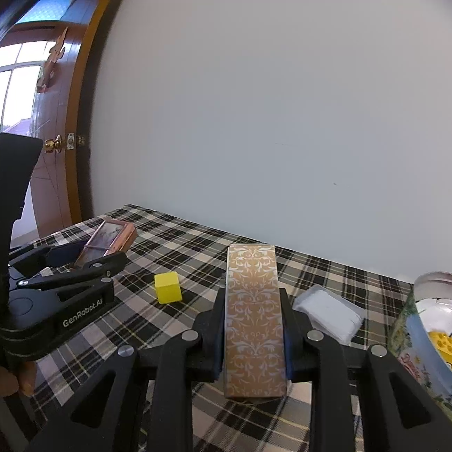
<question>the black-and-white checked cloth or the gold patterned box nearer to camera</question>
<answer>It's the gold patterned box.</answer>
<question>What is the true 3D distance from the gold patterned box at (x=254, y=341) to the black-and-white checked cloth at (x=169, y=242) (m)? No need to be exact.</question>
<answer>Roughly 0.33 metres in a straight line.</answer>
